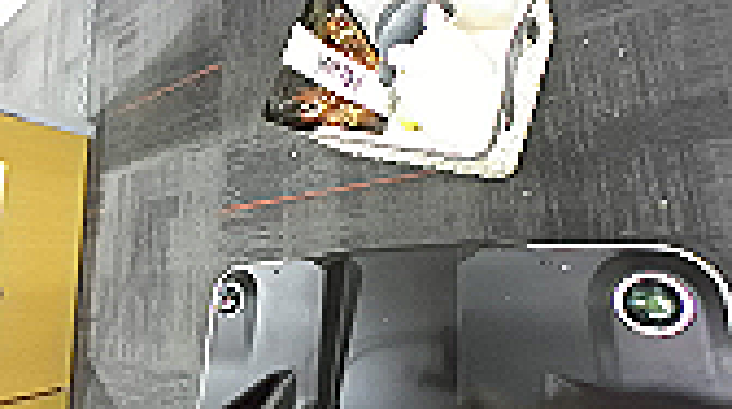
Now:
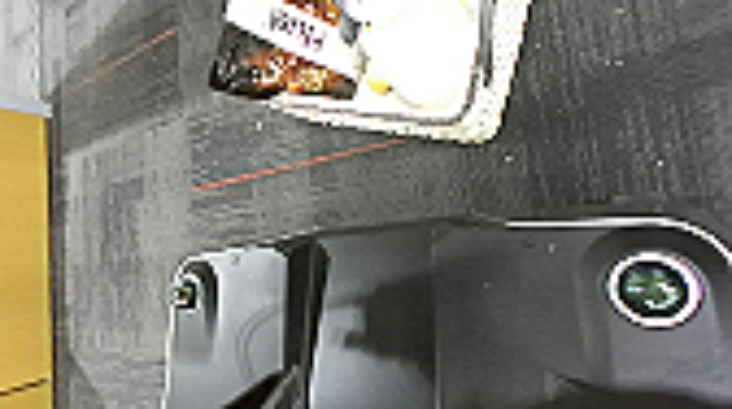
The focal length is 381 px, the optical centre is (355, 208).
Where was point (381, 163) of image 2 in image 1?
[407, 192]
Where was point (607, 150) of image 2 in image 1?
[615, 189]
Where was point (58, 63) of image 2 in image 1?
[105, 89]
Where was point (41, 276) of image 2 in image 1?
[69, 285]
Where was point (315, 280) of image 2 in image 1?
[350, 292]
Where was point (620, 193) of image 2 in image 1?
[628, 228]
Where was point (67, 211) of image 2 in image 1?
[101, 224]
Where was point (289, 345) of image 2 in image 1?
[324, 351]
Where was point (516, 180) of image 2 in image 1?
[532, 213]
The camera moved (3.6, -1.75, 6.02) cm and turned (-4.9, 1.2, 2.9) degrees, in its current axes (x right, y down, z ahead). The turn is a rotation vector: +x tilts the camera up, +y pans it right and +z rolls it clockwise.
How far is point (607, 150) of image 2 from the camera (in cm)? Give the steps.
Same point in image 1: (615, 189)
Lens distortion: small
Without the rotation = (615, 189) rotated by (4.9, -1.2, -2.9) degrees = (604, 144)
Disparity in y = 144 - 150 = -6 px, too small to triangulate
Depth ~ 52.6 cm
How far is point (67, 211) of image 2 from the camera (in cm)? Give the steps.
Same point in image 1: (101, 224)
Lens distortion: small
Without the rotation = (101, 224) rotated by (4.9, -1.2, -2.9) degrees = (90, 205)
Disparity in x = 90 - 67 = 23 px
Pixels from centre = 90 - 355 = -265 px
Depth = (focal length * move right - pixels from centre * move ahead) / disparity = (381 * 3.6 - (-265) * 6.02) / 23 = (1371.6 - (-1595.3)) / 23 = 2966.9 / 23 = 129.0 cm
